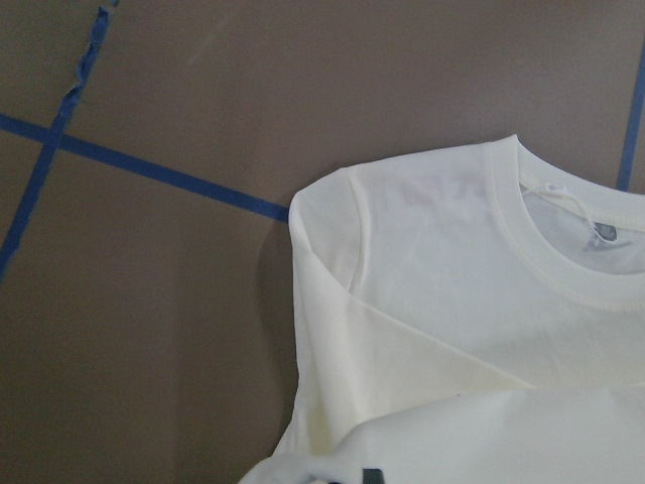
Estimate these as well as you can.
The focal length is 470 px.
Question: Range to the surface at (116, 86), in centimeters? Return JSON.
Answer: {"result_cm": 32.0}

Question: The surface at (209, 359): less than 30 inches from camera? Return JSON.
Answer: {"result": true}

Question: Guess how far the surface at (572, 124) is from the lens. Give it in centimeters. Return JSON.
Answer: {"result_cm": 35.8}

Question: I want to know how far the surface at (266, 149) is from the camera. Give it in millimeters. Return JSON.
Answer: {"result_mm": 327}

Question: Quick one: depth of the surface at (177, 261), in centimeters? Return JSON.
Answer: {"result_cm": 31.1}

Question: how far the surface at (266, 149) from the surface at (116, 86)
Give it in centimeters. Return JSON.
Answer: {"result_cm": 11.0}

